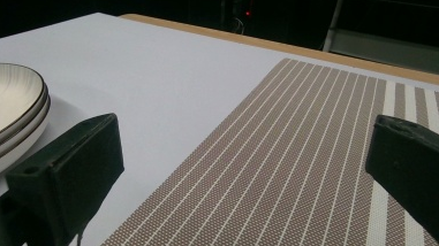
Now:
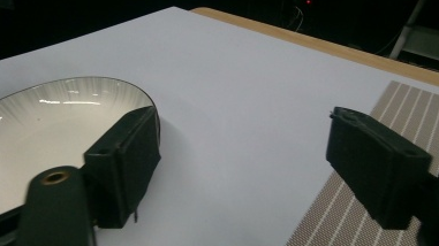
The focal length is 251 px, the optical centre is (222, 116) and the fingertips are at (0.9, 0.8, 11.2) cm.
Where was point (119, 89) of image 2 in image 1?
[12, 73]
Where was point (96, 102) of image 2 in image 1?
out of view
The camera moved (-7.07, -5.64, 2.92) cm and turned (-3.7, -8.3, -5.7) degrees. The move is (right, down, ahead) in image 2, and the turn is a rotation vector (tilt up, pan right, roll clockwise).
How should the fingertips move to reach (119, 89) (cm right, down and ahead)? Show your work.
Same point in image 1: (12, 73)
Lens distortion: small
Corrected for the turn = (12, 73) rotated by (3.7, 8.3, 5.7) degrees = (70, 44)
Shift in x = 70 − 119 = -49 px
Pixels from centre = 70 − 222 = -152 px
Depth = (focal length × move right − pixels from centre × move ahead) / shift = (251 × (-7.07) − (-152) × 2.92) / (-49) = (-1774.57 − (-443.84)) / (-49) = -1330.73 / (-49) = 27.2 cm
Right of the camera = (x − centre x) × depth / focal length = (119 − 222) × 27.2 / 251 = -11.2 cm
Down from the camera = (y − centre y) × depth / focal length = (89 − 116) × 27.2 / 251 = -2.9 cm
From the fingertips = (right, down, depth) − fingertips = (-11.2, -2.9, 27.2) − (0.9, 0.8, 11.2) = (-12.1, -3.7, 16.0) cm
Would the fingertips close on that exact spot? no
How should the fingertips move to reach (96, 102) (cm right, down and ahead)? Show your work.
Same point in image 1: out of view, so can't triangulate
Depth by eye ≈ 27.4 cm
Right of the camera = (x − centre x) × depth / focal length = (96 − 222) × 27.4 / 251 = -13.8 cm
Down from the camera = (y − centre y) × depth / focal length = (102 − 116) × 27.4 / 251 = -1.5 cm
From the fingertips = (right, down, depth) − fingertips = (-13.8, -1.5, 27.4) − (0.9, 0.8, 11.2) = (-14.7, -2.3, 16.2) cm
Would the fingertips close on that exact spot? no
